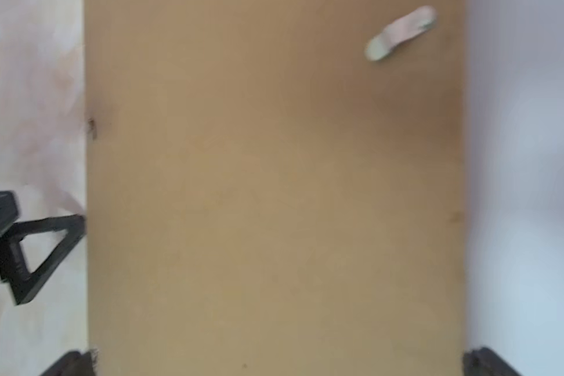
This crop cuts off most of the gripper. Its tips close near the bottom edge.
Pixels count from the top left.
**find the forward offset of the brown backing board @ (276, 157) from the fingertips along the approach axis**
4.3 inches

